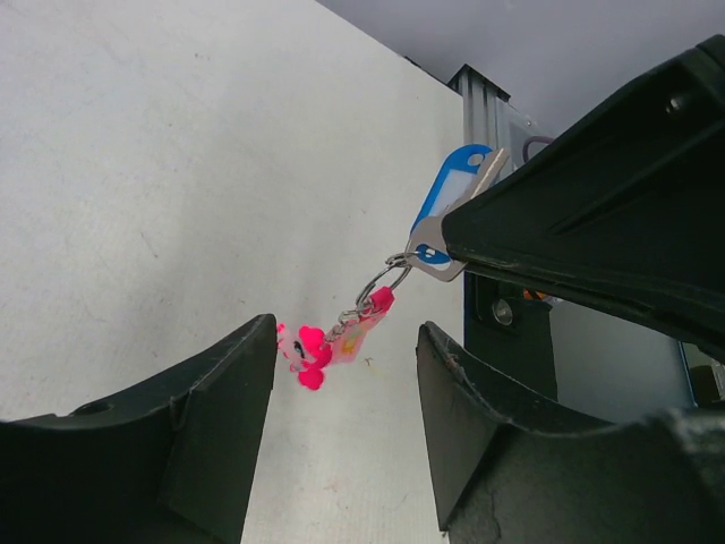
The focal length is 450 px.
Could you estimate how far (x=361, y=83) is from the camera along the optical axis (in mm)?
514

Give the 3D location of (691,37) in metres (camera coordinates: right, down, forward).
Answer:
(0.427, -0.308, 0.568)

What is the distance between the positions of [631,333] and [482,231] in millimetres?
581

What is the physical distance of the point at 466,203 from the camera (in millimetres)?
158

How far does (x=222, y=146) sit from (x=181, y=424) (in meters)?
0.344

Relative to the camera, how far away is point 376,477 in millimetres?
335

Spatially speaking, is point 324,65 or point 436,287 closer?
point 436,287

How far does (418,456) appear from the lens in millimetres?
362

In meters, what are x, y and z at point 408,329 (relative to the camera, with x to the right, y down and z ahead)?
(0.044, 0.048, 0.408)

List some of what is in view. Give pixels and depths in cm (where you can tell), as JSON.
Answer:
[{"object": "blue key", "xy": [451, 190], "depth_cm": 17.7}, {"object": "metal frame post", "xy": [482, 96], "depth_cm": 65.0}, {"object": "pink keys", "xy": [308, 354]}]

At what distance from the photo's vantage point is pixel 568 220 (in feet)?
0.425

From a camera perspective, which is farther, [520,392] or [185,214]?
[185,214]

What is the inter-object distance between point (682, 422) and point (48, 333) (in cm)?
31.2

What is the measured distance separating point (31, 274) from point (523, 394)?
0.297 m

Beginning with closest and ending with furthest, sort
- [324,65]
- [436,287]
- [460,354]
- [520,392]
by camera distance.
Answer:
[520,392], [460,354], [436,287], [324,65]

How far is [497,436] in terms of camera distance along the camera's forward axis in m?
0.061

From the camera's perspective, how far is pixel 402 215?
1.517ft

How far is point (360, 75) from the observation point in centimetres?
51.8
